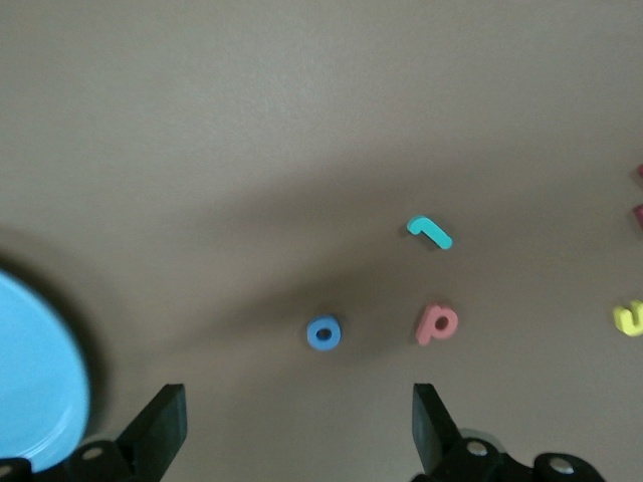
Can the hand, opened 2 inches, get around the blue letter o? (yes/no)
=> Yes
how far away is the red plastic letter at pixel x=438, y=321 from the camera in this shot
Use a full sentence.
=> Relative to the camera, the red plastic letter at pixel x=438, y=321 sits at a depth of 11.5 inches.
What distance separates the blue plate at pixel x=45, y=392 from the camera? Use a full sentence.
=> In this image, the depth of the blue plate at pixel x=45, y=392 is roughly 10.7 inches.
